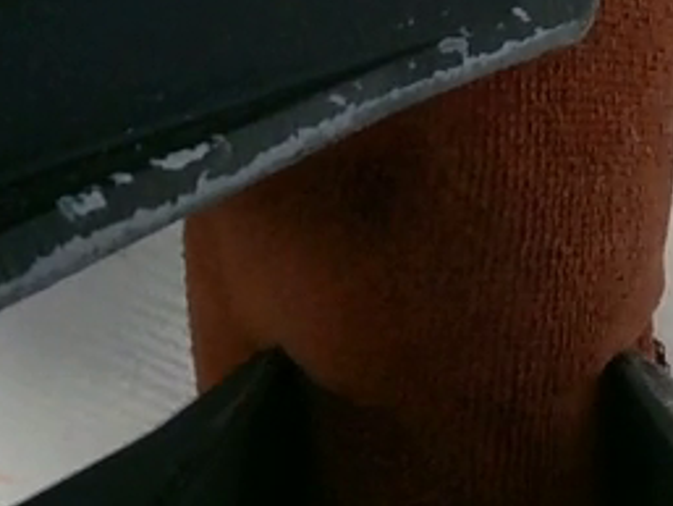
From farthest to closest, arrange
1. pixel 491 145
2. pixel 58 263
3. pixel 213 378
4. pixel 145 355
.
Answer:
pixel 145 355, pixel 213 378, pixel 491 145, pixel 58 263

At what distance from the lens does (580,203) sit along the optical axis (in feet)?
0.399

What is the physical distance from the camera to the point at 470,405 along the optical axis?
0.128 m

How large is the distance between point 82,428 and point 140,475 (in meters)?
0.107

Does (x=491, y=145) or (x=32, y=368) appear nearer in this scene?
(x=491, y=145)

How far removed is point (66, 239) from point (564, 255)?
0.250 feet

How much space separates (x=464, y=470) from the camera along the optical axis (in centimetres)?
13.0

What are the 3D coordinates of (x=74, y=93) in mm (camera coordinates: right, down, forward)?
(-16, -10, 67)

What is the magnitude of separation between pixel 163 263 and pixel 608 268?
0.316ft

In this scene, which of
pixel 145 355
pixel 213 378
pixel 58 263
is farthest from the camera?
pixel 145 355

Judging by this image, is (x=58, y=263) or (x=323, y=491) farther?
(x=323, y=491)

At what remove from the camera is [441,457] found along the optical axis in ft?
0.428

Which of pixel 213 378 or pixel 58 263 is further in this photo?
pixel 213 378

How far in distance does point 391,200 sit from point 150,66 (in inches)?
2.19

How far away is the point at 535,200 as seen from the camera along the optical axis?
0.395ft

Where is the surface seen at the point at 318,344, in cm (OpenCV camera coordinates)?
(-0.2, 1.2, 13.2)

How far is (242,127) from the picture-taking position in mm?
71

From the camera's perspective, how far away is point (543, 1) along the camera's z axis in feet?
0.298

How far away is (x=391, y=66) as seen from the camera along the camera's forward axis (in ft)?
0.266

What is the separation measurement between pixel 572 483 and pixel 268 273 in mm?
48

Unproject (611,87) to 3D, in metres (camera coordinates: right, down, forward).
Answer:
(0.033, -0.020, 0.119)

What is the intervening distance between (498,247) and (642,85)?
26mm

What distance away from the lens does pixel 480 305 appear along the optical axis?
0.407 ft
